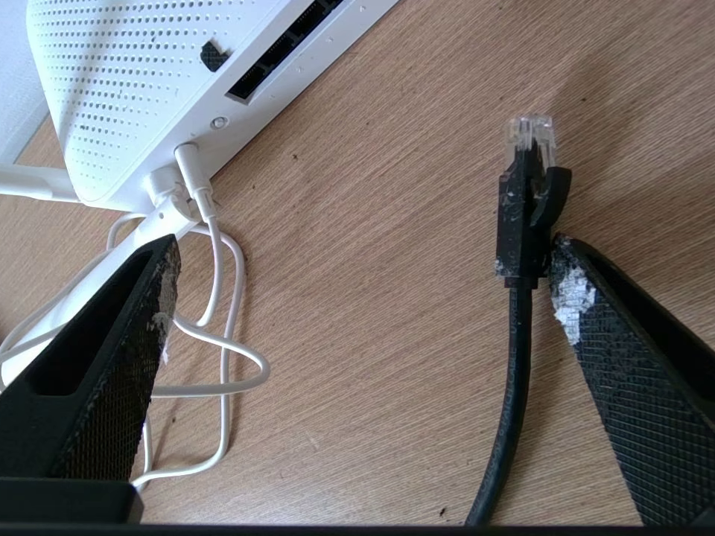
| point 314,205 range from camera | 17.0 centimetres. |
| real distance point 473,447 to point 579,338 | 5.4 centimetres. |
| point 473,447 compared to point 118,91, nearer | Point 473,447. |
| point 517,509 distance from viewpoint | 13.6 centimetres. |
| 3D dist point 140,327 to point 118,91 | 12.0 centimetres. |
